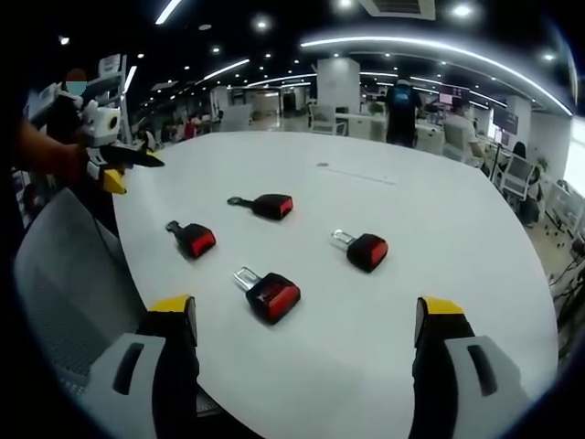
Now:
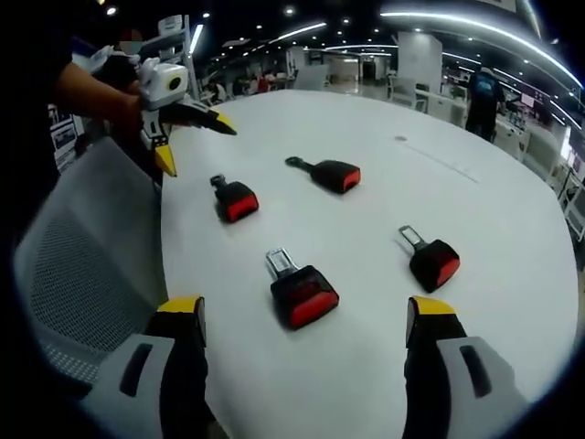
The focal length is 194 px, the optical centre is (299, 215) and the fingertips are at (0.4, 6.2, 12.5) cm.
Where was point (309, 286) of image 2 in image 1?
[276, 285]
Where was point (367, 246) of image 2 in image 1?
[309, 252]
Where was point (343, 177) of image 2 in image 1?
[279, 206]
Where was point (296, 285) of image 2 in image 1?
[265, 287]
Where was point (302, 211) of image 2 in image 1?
[251, 238]
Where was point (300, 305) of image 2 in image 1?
[273, 300]
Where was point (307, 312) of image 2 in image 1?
[280, 305]
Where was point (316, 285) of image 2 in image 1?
[281, 283]
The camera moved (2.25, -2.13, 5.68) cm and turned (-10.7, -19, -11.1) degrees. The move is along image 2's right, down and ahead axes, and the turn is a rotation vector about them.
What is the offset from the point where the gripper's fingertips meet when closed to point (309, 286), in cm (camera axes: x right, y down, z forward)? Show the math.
Same point in image 1: (276, 285)
Lens distortion: small
With the camera's turn undone = (276, 285) rotated by (10.7, 19, 11.1) degrees = (331, 247)
Shift in y = 247 - 286 = -39 px
Pixels from centre = 247 - 215 = 32 px
Depth = (focal length × move down - pixels from centre × move ahead) / shift = (194 × (-2.13) - 32 × 5.68) / (-39) = (-413.22 - 181.76) / (-39) = -594.98 / (-39) = 15.3 cm
Right of the camera ≈ 0.9 cm
Down from the camera ≈ 5.9 cm
Offset = (right, down, depth) - fingertips = (0.9, 5.9, 15.3) - (0.4, 6.2, 12.5) = (0.5, -0.3, 2.8) cm
If I closed now, would that point be between the fingertips? no
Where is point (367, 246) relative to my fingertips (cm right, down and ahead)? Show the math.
Same point in image 1: (309, 252)
Lens distortion: small
With the camera's turn undone = (309, 252) rotated by (10.7, 19, 11.1) degrees = (372, 224)
Shift in y = 224 - 246 = -22 px
Pixels from centre = 224 - 215 = 9 px
Depth = (focal length × move down - pixels from centre × move ahead) / shift = (194 × (-2.13) - 9 × 5.68) / (-22) = (-413.22 - 51.12) / (-22) = -464.34 / (-22) = 21.1 cm
Right of the camera ≈ 7.9 cm
Down from the camera ≈ 3.5 cm
Offset = (right, down, depth) - fingertips = (7.9, 3.5, 21.1) - (0.4, 6.2, 12.5) = (7.5, -2.7, 8.6) cm
If I closed now, would that point be between the fingertips? no
